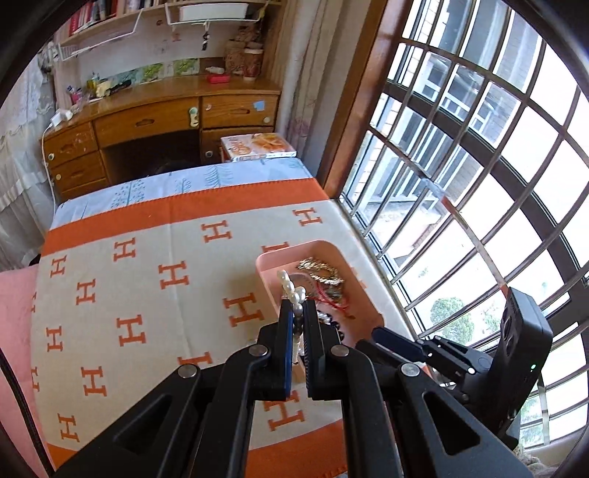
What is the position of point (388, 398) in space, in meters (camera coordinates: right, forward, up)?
(0.034, 0.062, -0.053)

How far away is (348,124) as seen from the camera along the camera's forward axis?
29.02 inches

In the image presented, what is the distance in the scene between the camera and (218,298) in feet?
1.008

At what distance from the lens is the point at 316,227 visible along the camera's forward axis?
42.5 cm

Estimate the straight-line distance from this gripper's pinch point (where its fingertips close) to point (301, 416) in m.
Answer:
0.202

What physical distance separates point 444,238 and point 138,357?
0.755 metres

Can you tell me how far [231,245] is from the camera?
1.198ft

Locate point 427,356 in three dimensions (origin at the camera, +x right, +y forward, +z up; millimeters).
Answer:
(124, 165, -98)

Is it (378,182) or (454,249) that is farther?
(378,182)

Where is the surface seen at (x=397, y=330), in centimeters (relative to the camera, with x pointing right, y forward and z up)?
(17.0, 32.5, -13.1)

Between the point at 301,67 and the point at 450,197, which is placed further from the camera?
the point at 301,67

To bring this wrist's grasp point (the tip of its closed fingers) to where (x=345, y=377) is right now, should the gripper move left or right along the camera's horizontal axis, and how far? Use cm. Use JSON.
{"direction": "right", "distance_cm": 1.8}

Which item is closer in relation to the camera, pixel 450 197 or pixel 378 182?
pixel 450 197

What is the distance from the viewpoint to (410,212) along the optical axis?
2.184 ft

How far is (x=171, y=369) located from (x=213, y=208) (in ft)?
0.956

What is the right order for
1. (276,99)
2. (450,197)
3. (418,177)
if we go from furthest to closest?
1. (276,99)
2. (418,177)
3. (450,197)

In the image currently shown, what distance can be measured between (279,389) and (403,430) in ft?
0.140

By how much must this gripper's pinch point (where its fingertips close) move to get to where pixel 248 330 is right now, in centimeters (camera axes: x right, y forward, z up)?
(-6.0, 15.8, -7.4)

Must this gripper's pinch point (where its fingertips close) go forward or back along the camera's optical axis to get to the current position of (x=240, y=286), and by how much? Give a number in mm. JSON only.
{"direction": "forward", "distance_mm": 195}

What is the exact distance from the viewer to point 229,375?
2.48 inches

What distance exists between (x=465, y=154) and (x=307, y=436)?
0.701m

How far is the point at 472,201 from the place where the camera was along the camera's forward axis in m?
0.445

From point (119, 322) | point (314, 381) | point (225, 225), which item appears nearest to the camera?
point (314, 381)

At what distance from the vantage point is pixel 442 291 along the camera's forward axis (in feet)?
1.936

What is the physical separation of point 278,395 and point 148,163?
1.134 m

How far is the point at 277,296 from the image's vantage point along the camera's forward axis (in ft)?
1.064

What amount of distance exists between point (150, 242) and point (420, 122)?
78.5 centimetres
